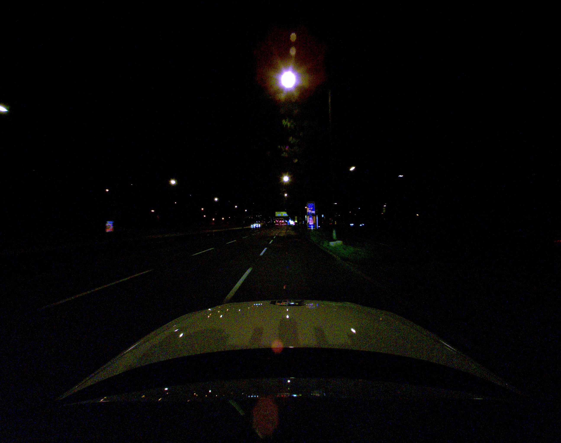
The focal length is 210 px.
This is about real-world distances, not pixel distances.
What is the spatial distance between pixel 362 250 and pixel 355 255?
0.62 meters

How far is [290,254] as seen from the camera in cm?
998

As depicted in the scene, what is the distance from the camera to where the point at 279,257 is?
8.99 metres

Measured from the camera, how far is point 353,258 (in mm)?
8196

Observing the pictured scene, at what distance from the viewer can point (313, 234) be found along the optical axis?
20269 mm

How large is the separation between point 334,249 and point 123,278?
27.0 feet

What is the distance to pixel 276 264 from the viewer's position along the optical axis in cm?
755

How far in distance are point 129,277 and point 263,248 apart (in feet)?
23.3

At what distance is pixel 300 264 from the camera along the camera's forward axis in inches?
299

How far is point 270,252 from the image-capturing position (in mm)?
10763

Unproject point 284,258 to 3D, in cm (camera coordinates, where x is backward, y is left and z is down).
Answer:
(-878, 0, 159)

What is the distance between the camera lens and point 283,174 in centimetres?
1768

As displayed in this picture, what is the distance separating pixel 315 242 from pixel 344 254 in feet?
20.3

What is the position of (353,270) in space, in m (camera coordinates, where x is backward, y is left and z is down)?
(-6.50, -2.14, 1.55)

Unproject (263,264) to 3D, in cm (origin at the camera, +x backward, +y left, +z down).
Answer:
(-742, 74, 156)

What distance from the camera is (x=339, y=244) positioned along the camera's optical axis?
385 inches
